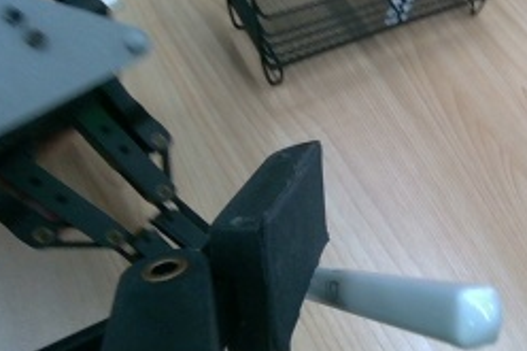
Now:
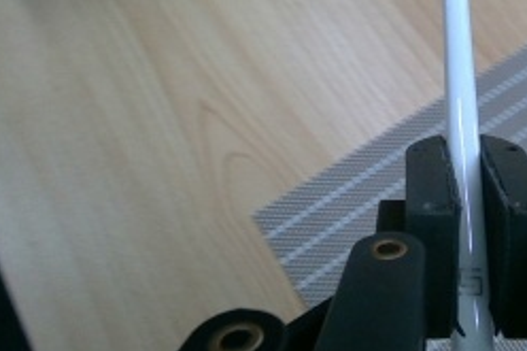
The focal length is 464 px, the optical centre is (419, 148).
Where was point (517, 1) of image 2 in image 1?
out of view
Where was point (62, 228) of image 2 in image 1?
out of view
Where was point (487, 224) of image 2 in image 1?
on the gripper
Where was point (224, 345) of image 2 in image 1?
on the gripper
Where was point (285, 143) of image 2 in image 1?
out of view
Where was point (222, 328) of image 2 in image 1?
on the gripper
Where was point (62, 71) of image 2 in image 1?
out of view
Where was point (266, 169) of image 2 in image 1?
out of view
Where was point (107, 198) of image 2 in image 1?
out of view
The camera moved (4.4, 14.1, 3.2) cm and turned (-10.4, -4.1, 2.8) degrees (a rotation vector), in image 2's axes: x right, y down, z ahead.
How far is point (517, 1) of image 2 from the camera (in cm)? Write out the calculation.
In image 1: out of view, so can't triangulate
Depth ≈ 25.4 cm
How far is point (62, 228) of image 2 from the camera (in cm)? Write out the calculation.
In image 1: out of view, so can't triangulate
Depth ≈ 19.3 cm
